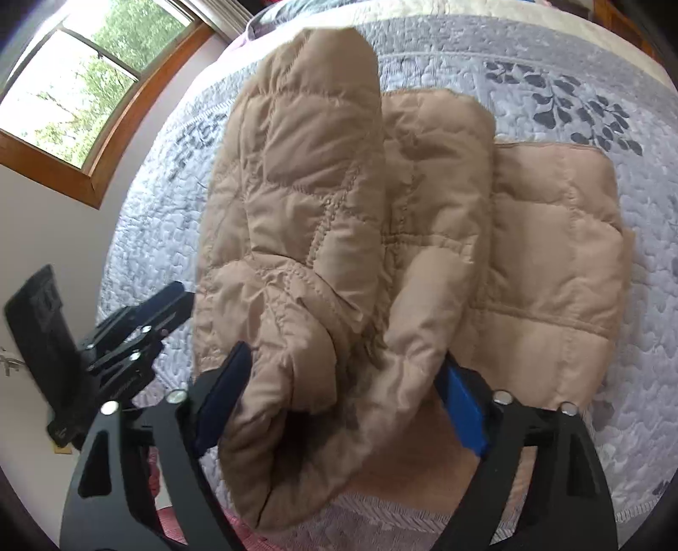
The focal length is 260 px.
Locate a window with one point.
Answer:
(80,93)

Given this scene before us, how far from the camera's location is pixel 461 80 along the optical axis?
200mm

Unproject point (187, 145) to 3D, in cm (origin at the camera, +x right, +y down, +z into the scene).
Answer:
(-31.2, -27.5, 41.8)

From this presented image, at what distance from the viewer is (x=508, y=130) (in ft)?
0.567

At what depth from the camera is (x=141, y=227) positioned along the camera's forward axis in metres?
0.433

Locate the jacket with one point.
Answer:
[304, 190]

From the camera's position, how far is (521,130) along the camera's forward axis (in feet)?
0.549

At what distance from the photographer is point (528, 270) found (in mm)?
134

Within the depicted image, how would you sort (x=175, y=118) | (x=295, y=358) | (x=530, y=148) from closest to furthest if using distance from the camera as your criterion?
(x=295, y=358)
(x=530, y=148)
(x=175, y=118)

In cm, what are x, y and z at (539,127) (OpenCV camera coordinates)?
(19.0, -14.3, 15.9)

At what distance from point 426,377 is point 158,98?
174.6cm

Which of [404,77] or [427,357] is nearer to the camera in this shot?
[427,357]

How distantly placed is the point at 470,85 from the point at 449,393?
0.291m

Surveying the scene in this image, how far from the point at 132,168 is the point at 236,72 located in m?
1.016

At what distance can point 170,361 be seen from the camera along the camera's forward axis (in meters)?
0.303

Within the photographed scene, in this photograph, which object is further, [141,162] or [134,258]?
[141,162]

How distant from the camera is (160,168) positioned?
1.513ft

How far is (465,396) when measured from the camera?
0.239ft
